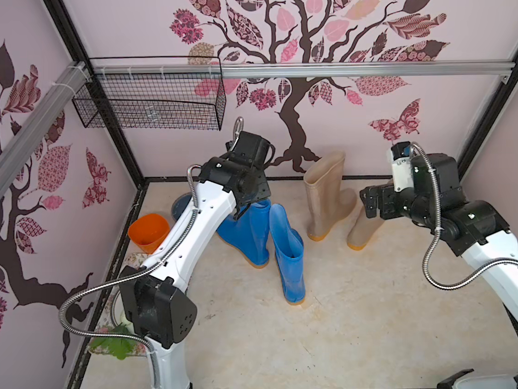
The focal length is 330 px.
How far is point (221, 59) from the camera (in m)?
0.925
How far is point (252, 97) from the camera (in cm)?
103.9
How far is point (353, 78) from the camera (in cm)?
99.4
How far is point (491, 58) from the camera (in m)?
0.954
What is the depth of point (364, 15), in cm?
85.2
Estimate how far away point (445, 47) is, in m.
0.923
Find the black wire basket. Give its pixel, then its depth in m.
(127, 91), 0.966 m
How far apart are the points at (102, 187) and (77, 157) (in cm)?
18.7
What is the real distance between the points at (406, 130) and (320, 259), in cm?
54.5
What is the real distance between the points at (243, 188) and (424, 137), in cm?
83.6
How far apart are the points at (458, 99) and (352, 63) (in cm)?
38.9
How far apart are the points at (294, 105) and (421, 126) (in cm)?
44.5
